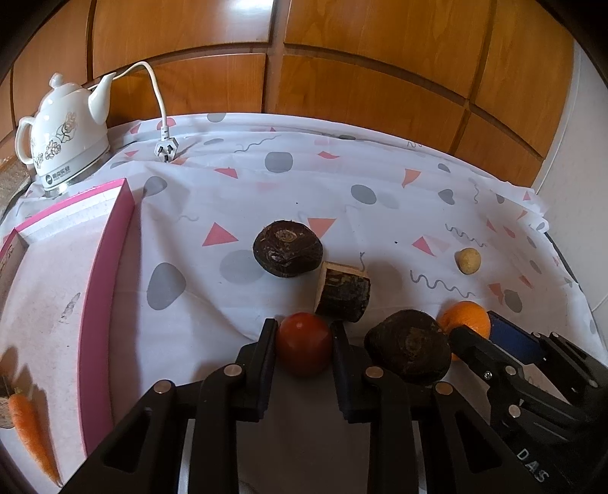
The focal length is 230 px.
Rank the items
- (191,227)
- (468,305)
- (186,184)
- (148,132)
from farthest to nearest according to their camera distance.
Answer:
(148,132), (186,184), (191,227), (468,305)

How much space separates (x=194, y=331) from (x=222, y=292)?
0.036 meters

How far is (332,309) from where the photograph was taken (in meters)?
0.120

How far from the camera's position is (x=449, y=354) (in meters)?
0.101

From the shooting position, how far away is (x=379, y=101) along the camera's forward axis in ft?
1.062

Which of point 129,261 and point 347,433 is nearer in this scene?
point 347,433

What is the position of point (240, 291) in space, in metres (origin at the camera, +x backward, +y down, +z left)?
(-0.139, 0.017, 0.038)

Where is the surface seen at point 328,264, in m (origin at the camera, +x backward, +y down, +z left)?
(-0.130, 0.000, -0.015)

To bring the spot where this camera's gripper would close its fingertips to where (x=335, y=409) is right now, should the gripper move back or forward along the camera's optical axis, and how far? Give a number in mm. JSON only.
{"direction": "back", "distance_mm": 31}

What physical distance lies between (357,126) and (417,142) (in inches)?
5.12

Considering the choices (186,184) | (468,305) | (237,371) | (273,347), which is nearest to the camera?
(237,371)

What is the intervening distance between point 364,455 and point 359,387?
0.052 meters

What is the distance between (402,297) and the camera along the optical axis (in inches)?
6.25

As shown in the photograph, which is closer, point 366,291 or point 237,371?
point 237,371

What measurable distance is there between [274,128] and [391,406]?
1.241 ft

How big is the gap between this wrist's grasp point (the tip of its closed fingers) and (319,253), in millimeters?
48

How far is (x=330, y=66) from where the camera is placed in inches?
11.02

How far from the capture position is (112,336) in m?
0.097

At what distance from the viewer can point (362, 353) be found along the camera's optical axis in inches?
3.70

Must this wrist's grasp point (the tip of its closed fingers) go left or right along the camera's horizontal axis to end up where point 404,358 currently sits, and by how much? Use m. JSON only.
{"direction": "right", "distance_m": 0.051}

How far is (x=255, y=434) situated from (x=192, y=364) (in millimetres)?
45

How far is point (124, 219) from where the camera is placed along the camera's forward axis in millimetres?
145

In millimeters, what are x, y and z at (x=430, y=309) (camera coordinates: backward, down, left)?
(-154, 34, -96)

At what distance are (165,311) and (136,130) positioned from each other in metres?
0.373

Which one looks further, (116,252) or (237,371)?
(116,252)

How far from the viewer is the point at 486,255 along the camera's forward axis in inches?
8.50

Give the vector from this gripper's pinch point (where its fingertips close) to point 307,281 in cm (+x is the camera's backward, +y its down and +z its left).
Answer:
(-2.2, -2.4, -0.4)
